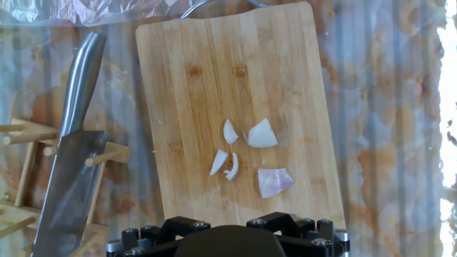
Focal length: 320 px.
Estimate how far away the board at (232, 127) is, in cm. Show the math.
Real size ≈ 23.6 cm
Opposite edges: (153, 140), (327, 113)
Size in pixels = √((327 − 153)² + (140 − 113)²) = 176 px
Depth = focal length × real size ÷ size in pixels = 320 × 23.6 ÷ 176 = 42.9 cm
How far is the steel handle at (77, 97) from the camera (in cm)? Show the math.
Real size ≈ 11.4 cm
Opposite edges: (68, 133), (94, 32)
Size in pixels = √((94 − 68)² + (133 − 32)²) = 104 px
Depth = focal length × real size ÷ size in pixels = 320 × 11.4 ÷ 104 = 35.1 cm
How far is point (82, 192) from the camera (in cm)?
40.7
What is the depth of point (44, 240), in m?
0.369
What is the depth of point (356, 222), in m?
0.455
